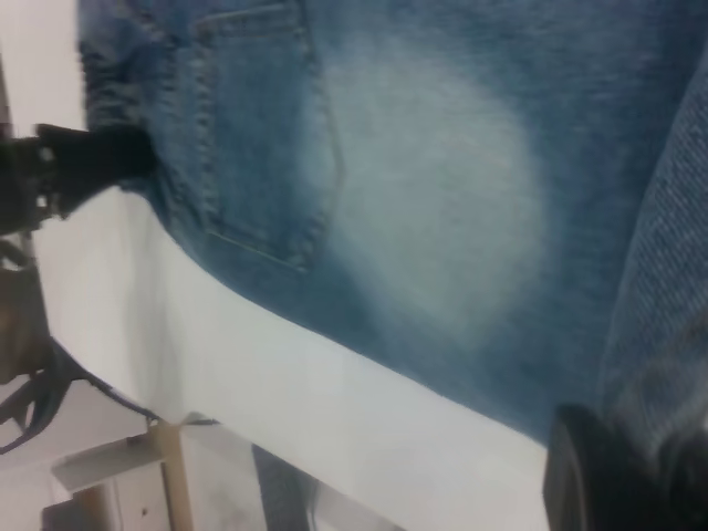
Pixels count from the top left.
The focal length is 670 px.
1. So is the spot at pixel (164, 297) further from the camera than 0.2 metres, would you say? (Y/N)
Y
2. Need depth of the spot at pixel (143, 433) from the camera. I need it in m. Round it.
3.28 metres
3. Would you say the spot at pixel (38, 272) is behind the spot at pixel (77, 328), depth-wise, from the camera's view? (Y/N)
Y
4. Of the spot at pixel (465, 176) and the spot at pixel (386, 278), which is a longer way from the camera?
the spot at pixel (386, 278)
